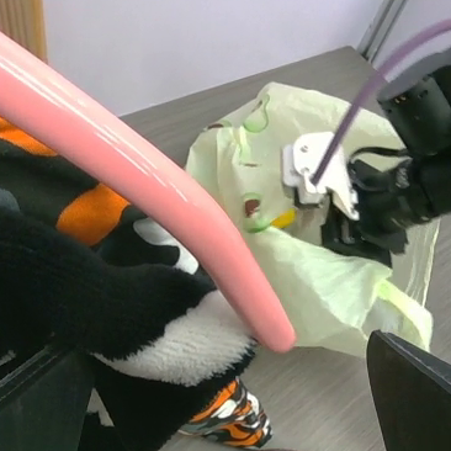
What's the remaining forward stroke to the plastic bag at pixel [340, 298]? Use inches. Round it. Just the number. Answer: 7
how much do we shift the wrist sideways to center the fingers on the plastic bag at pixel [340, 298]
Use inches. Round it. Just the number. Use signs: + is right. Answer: 4
